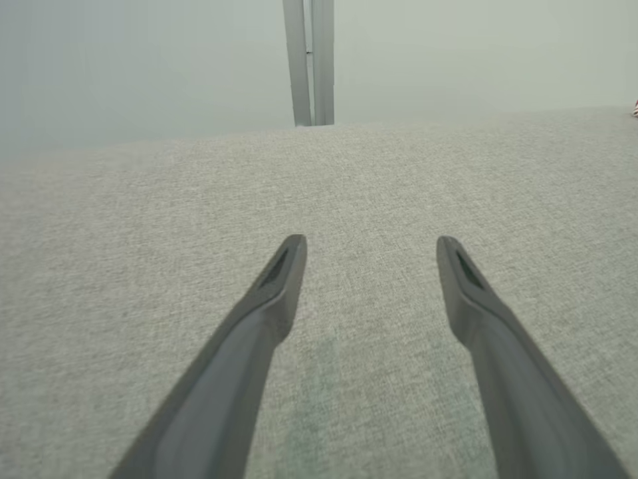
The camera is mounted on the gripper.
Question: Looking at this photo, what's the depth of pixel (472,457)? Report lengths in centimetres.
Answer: 10.5 centimeters

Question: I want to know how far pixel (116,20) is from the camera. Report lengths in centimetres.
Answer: 48.7 centimeters

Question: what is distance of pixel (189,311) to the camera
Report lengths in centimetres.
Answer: 15.4 centimeters

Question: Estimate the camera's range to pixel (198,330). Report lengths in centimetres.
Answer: 14.7 centimeters

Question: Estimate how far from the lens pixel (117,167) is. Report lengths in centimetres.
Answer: 26.6 centimeters

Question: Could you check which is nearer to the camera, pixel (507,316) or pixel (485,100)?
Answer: pixel (507,316)

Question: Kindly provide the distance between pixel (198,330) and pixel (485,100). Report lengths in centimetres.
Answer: 76.9 centimeters

